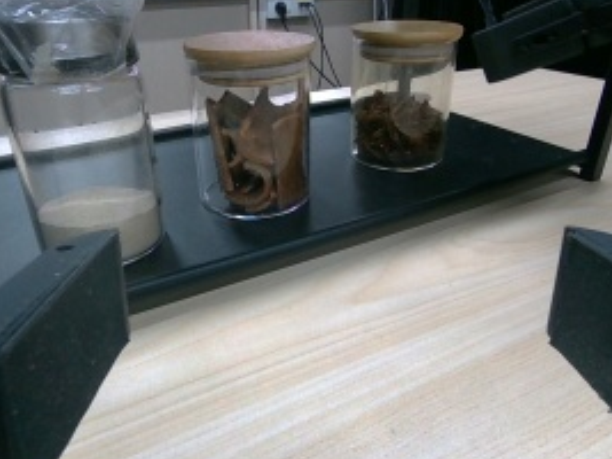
Work out whether the surface at (x=546, y=191) or the surface at (x=528, y=423) is the more distant one.
(a) the surface at (x=528, y=423)
(b) the surface at (x=546, y=191)
Answer: (b) the surface at (x=546, y=191)
The surface at (x=234, y=86) is less than 100 mm from camera, true?
(a) No
(b) Yes
Answer: (a) No
Tell me the distance from the camera to the surface at (x=306, y=347).
(a) 197 mm
(b) 51 mm
(c) 80 mm
(d) 125 mm
Answer: (a) 197 mm
